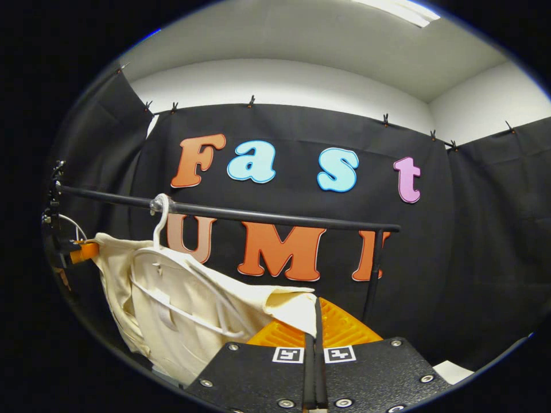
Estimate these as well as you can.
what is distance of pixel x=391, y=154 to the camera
It's about 83 centimetres away.
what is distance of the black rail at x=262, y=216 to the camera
It's about 29 centimetres away.
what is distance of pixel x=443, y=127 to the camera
It's about 112 centimetres away.
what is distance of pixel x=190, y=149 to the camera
It's about 92 centimetres away.
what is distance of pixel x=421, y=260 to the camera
It's about 71 centimetres away.
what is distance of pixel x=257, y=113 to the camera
It's about 95 centimetres away.
